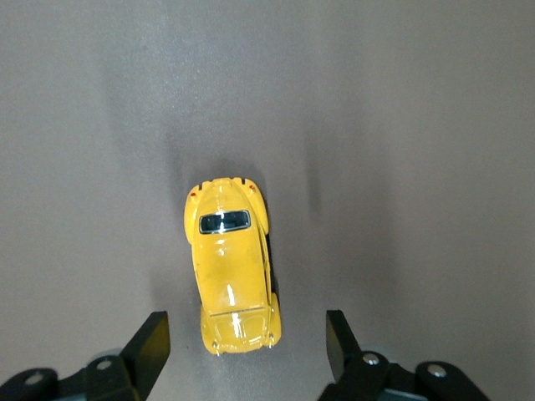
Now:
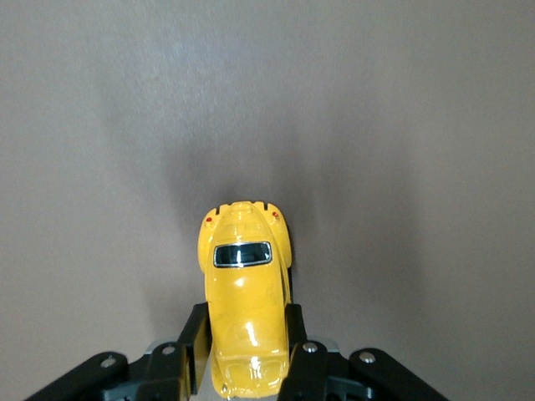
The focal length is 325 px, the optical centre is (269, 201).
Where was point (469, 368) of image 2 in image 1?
[424, 318]
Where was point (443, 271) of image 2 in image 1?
[402, 230]
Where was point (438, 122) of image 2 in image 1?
[398, 94]
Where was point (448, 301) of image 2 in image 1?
[406, 256]
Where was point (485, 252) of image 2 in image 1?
[438, 213]
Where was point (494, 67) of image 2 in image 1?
[447, 46]
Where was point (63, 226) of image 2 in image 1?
[56, 182]
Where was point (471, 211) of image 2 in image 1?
[426, 175]
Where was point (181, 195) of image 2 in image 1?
[166, 155]
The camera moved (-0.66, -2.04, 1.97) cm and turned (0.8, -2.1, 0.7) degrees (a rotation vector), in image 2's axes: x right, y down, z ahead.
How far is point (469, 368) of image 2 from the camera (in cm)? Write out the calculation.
Match in image 1: (424, 318)
Lens distortion: small
With the camera's turn undone = (424, 318) rotated by (-0.8, 2.1, -0.7) degrees = (441, 323)
Disparity in y = 323 − 368 = -45 px
Pixels from centre = 323 − 201 = 122 px
Depth = (focal length × move down − pixels from centre × move ahead) / disparity = (325 × (-2.04) − 122 × 1.97) / (-45) = (-663 − 240.34) / (-45) = -903.34 / (-45) = 20.1 cm
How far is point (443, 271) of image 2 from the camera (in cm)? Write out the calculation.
Match in image 1: (402, 230)
Lens distortion: small
With the camera's turn undone = (402, 230) rotated by (-0.8, 2.1, -0.7) degrees = (417, 233)
Disparity in y = 233 − 271 = -38 px
Pixels from centre = 233 − 201 = 32 px
Depth = (focal length × move down − pixels from centre × move ahead) / disparity = (325 × (-2.04) − 32 × 1.97) / (-38) = (-663 − 63.04) / (-38) = -726.04 / (-38) = 19.1 cm
